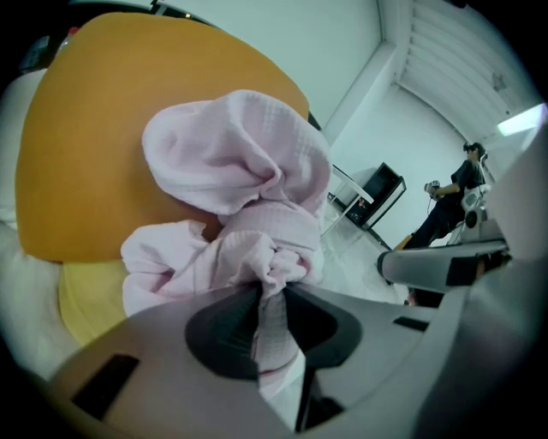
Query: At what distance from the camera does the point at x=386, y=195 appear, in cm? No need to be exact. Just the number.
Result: 152
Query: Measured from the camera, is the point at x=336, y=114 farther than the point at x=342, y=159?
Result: No.
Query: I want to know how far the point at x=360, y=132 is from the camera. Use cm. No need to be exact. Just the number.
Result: 161
